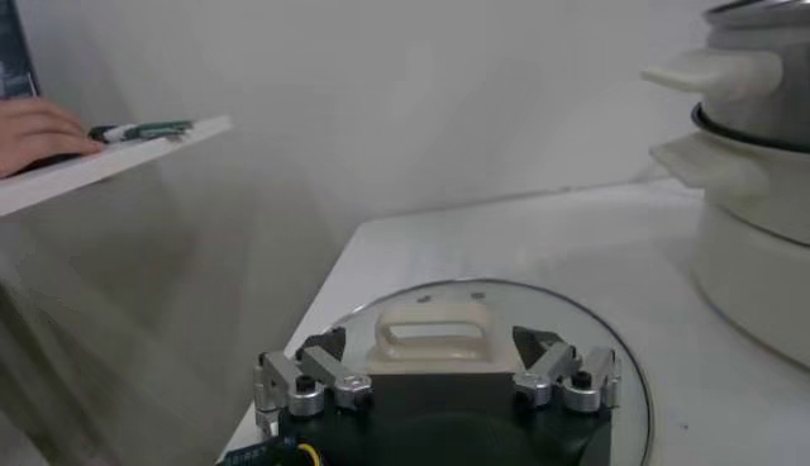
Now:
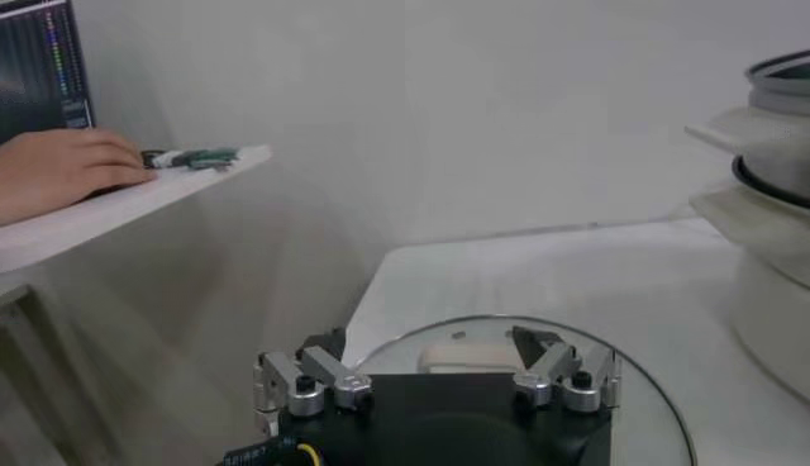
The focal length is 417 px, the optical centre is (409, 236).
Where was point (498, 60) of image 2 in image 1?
[463, 20]
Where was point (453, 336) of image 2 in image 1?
[419, 300]
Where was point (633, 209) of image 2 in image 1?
[604, 172]
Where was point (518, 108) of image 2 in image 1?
[486, 71]
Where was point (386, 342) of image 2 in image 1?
[353, 311]
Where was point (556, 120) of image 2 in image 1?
[524, 83]
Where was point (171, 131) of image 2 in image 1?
[129, 106]
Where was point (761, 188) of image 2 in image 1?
[717, 130]
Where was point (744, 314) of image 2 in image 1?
[706, 264]
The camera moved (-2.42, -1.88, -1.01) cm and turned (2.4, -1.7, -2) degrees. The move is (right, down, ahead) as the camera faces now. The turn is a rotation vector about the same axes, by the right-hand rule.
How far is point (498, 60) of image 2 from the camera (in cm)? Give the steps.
Match in image 1: (463, 20)
Lens distortion: small
Corrected for the turn = (463, 20) rotated by (-2.4, 1.7, 2) degrees = (482, 43)
Parallax in y = 43 - 60 = -17 px
Pixels from centre = 43 - 236 = -193 px
Depth = (focal length × move down - pixels from centre × move ahead) / parallax = (417 × (-1.88) - (-193) × (-1.01)) / (-17) = (-783.96 - 194.93) / (-17) = -978.89 / (-17) = 57.6 cm
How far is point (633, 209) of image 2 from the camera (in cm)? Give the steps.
Match in image 1: (604, 172)
Lens distortion: small
Corrected for the turn = (604, 172) rotated by (-2.4, 1.7, 2) degrees = (620, 196)
Parallax in x = 620 - 633 = -13 px
Pixels from centre = 620 - 409 = 211 px
Depth = (focal length × move right - pixels from centre × move ahead) / parallax = (417 × (-2.42) - 211 × (-1.01)) / (-13) = (-1009.14 - (-213.11)) / (-13) = -796.03 / (-13) = 61.2 cm
